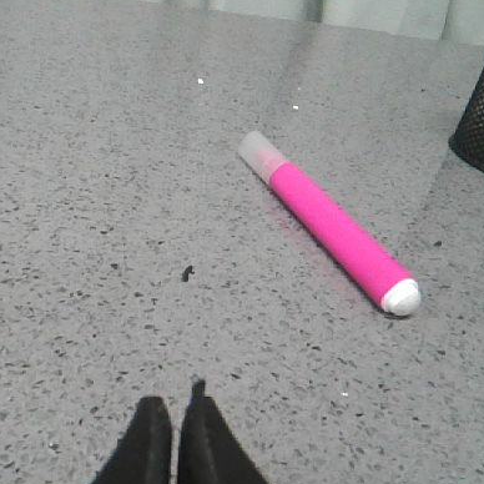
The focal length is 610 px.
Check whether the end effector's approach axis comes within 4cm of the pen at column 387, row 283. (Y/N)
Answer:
N
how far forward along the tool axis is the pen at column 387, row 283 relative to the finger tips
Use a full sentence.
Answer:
The gripper's remaining advance to be level with the pen at column 387, row 283 is 111mm.
